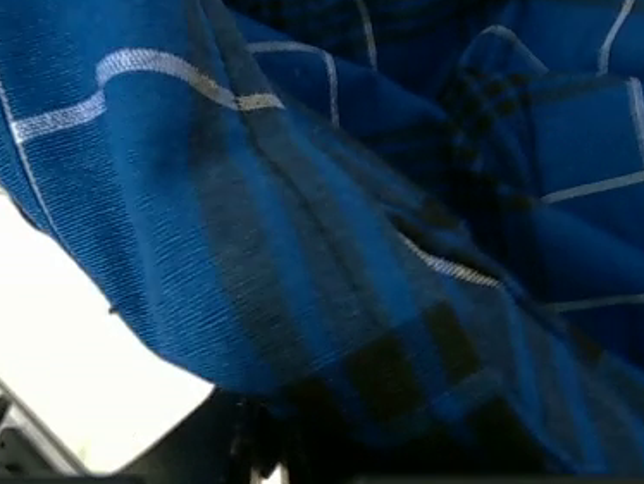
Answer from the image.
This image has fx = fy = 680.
I'm checking: the blue shirt at <495, 114> further than 42 centimetres from the camera?
(A) No
(B) Yes
A
I'm checking: the surface at <169, 310> further than 3 centimetres from the camera?
(A) Yes
(B) No
A
I'm checking: the surface at <500, 130> further than 10 centimetres from the camera?
(A) Yes
(B) No
A
